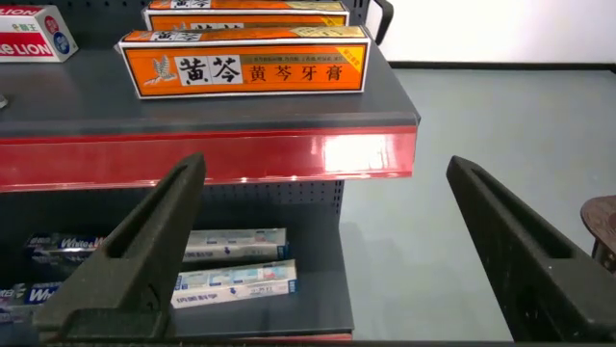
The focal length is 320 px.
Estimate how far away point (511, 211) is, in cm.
9.2
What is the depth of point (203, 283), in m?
0.558
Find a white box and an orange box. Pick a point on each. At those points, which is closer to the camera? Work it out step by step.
White box: at (218, 285), depth ≈ 55.7 cm
Orange box: at (260, 61), depth ≈ 25.7 cm
Compare the depths: 25.7 < 55.7
Closer: orange box
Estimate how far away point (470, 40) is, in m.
2.438
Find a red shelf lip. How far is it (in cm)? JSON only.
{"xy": [92, 162], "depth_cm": 24.8}
